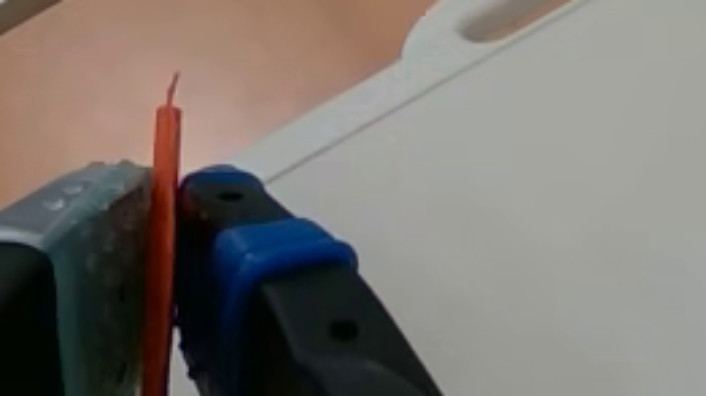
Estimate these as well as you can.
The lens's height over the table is 10.0 inches.
